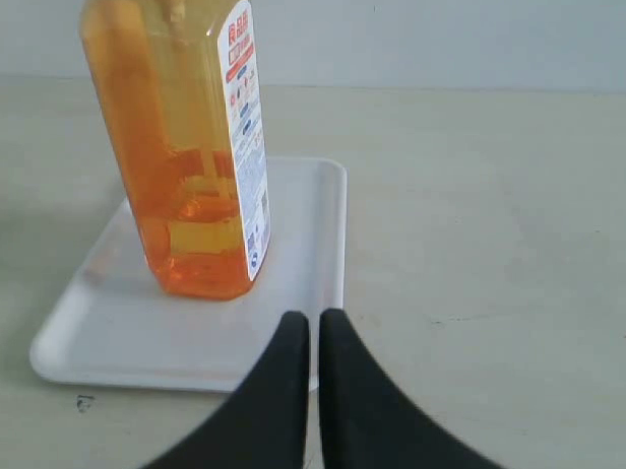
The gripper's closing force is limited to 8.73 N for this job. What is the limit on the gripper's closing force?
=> The closing force is limited to 8.73 N.
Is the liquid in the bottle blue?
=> No, it's orange.
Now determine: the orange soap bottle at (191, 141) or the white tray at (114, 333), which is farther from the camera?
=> The white tray.
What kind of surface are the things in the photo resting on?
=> They are on a flat, pale beige surface with a few marks on it.
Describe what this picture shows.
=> A clear orange bottle with a printed label stands on a white tray on a pale surface, with dark gripper fingers at the bottom edge.
